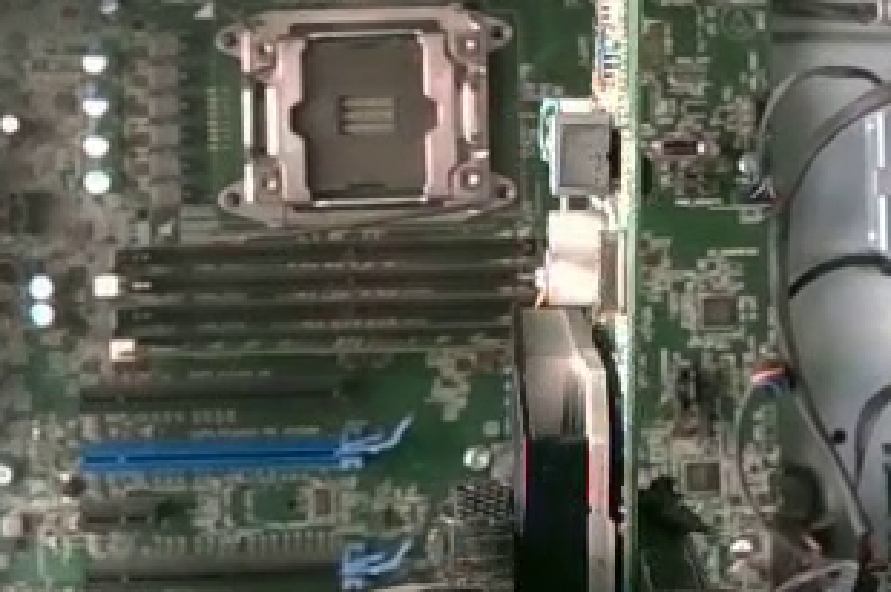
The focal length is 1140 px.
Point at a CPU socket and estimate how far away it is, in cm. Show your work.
Position in the image: (366, 99)
Opposite edges: (247, 118), (488, 113)
Size in the image = sqrt((488 - 247)^2 + (118 - 113)^2) = 241 px
True size: about 8.4 cm
Distance = focal length * true size / size in the image = 1140 * 8.4 / 241 = 39.7 cm
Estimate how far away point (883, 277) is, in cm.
41.2
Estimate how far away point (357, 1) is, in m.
0.398
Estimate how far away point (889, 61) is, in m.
0.416
